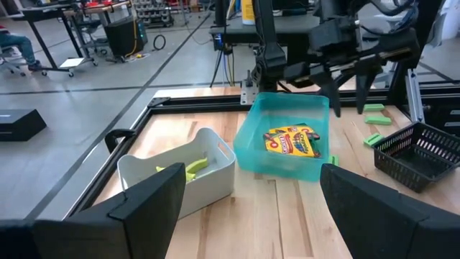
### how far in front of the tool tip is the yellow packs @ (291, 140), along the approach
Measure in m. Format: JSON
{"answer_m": 0.382}

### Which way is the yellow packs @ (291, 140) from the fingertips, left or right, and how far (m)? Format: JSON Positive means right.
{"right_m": 0.120}

